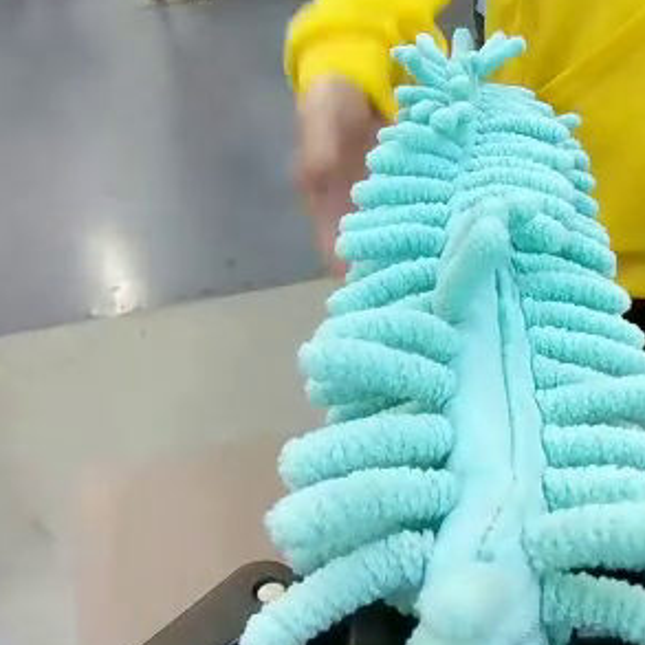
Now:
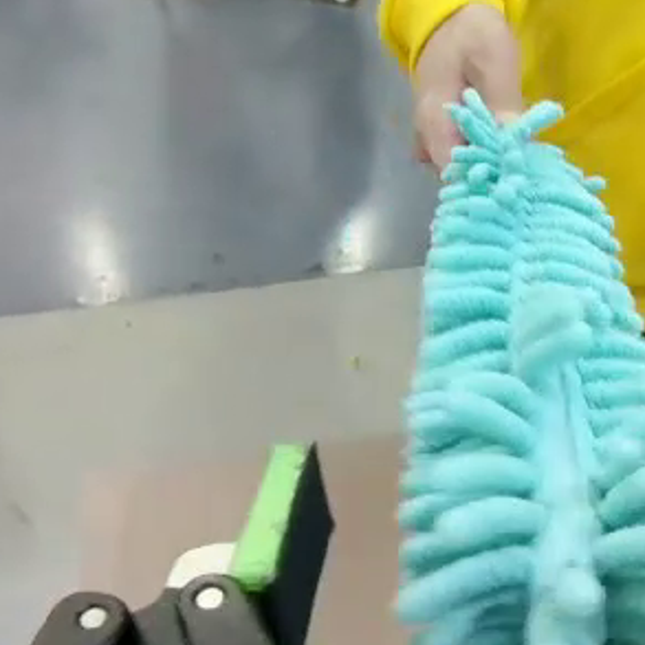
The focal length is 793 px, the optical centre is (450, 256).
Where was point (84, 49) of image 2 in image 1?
[87, 63]
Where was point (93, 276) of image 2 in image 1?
[106, 287]
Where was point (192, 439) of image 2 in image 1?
[212, 444]
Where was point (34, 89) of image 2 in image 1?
[38, 105]
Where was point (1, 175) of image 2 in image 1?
[9, 192]
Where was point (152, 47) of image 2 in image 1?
[155, 57]
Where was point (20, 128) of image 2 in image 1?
[27, 145]
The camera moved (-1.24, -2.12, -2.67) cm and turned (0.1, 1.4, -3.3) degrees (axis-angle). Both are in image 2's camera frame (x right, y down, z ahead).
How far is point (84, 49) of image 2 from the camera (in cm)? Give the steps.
Match in image 1: (87, 63)
Lens distortion: too large to triangulate
Estimated depth ≈ 287.0 cm
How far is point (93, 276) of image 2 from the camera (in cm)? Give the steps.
Match in image 1: (106, 287)
Lens distortion: too large to triangulate
Estimated depth ≈ 190.4 cm
